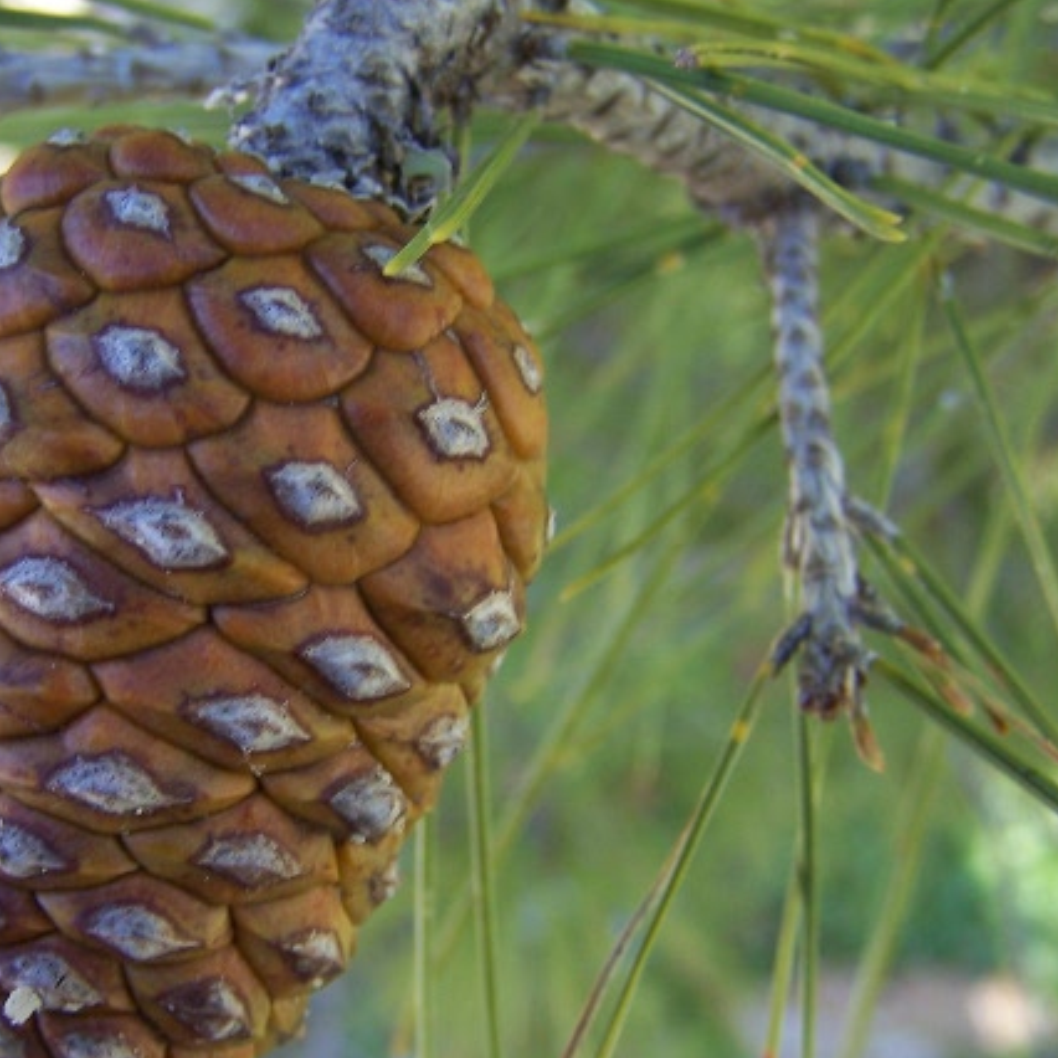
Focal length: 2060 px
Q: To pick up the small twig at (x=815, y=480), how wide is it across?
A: I'd estimate 0.005m.
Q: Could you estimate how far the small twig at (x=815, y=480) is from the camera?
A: Depth: 0.201m.
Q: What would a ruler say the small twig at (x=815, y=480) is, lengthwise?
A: Somewhere around 0.050m.
